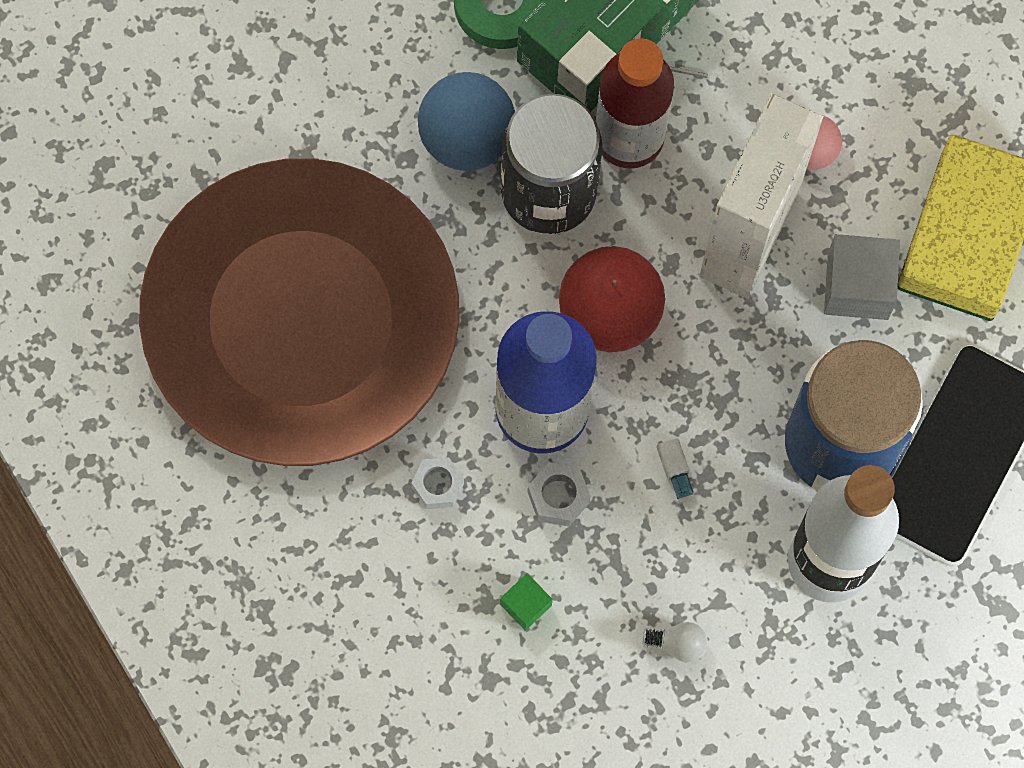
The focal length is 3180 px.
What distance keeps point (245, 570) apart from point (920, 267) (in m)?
0.521

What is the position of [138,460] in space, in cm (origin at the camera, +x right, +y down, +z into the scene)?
(-26.4, 5.4, 224.5)

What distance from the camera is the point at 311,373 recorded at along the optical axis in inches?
88.92

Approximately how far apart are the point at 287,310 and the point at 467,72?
213 mm

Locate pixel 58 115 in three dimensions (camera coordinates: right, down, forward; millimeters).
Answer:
(-329, -195, 2309)

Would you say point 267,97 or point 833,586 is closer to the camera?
point 833,586

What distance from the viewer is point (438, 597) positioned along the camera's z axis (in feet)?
7.295

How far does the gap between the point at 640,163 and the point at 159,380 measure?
38.0 centimetres

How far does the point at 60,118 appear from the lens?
230.8cm

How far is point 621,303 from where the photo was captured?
2.209m

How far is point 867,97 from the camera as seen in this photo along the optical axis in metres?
2.321

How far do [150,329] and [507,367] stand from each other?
0.935 feet

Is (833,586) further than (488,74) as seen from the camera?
No

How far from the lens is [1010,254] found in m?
2.252

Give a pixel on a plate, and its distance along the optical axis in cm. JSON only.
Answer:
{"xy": [299, 312], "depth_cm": 227.0}

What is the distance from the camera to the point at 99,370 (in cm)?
226.1

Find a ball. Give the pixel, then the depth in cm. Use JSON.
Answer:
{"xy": [465, 120], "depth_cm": 224.0}

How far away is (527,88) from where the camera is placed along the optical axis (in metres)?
2.319
